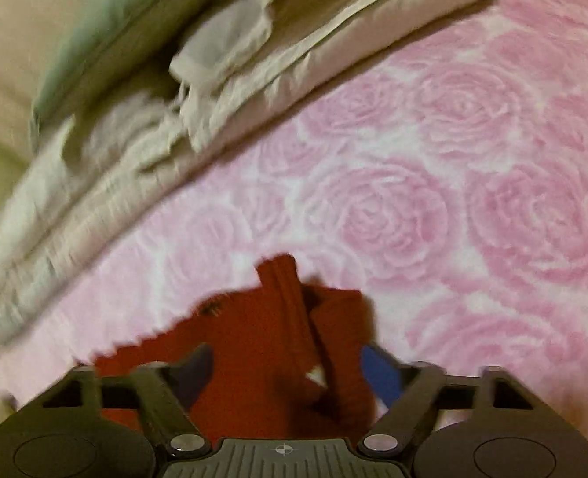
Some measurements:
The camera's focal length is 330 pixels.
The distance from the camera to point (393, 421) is 63 mm.
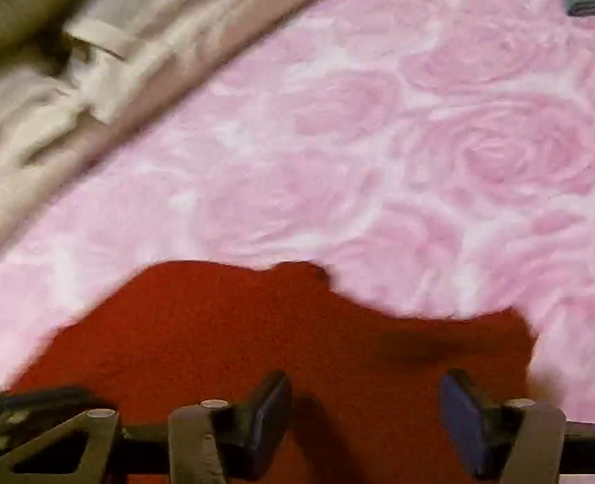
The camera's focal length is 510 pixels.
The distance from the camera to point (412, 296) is 293 mm.
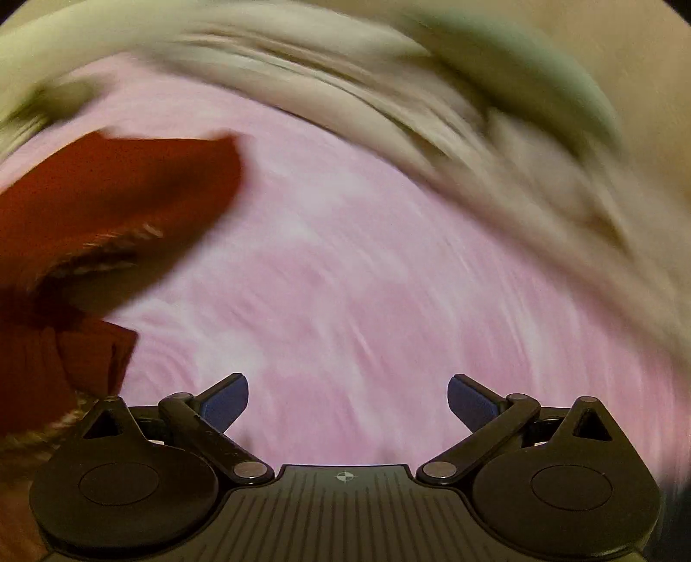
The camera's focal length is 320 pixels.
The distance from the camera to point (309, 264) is 310 mm.
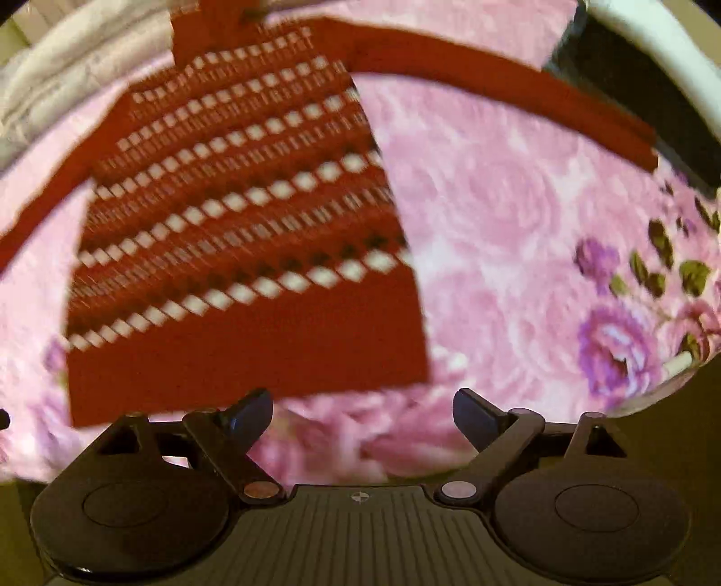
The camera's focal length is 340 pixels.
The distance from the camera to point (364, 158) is 320 mm.
